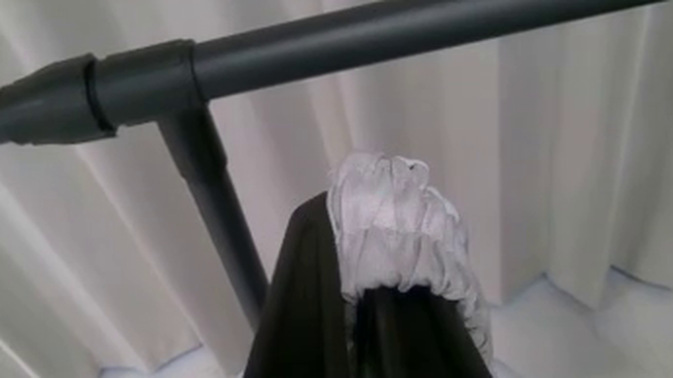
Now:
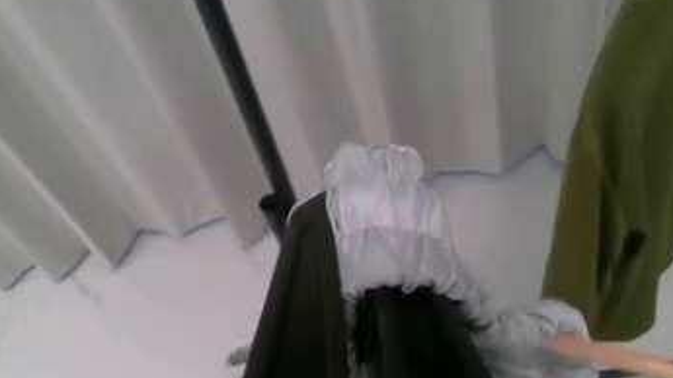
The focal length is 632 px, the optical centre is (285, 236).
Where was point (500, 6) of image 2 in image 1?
[509, 142]
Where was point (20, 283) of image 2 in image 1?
out of view
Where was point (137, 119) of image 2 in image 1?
[106, 254]
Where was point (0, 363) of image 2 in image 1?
out of view
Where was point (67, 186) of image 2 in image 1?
[23, 323]
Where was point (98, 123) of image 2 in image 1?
[61, 259]
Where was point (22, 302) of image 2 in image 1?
out of view
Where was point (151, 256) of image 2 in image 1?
out of view
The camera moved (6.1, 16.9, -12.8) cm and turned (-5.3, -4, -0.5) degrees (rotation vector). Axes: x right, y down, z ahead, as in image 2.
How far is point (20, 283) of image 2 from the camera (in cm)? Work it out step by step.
Match in image 1: out of view, so can't triangulate
Estimated depth ~ 171.2 cm
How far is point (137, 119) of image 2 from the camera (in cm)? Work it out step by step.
Match in image 1: (106, 254)
Lens distortion: small
With the camera's turn undone = (106, 254) rotated by (5.3, 4, 0.5) degrees = (153, 194)
Shift in y = 194 - 119 = 75 px
Pixels from centre = 194 - 236 = -42 px
Depth = (focal length * move down - pixels from centre * move ahead) / shift = (632 * 16.9 - (-42) * (-12.8)) / 75 = (10680.8 - 537.6) / 75 = 10143.2 / 75 = 135.2 cm
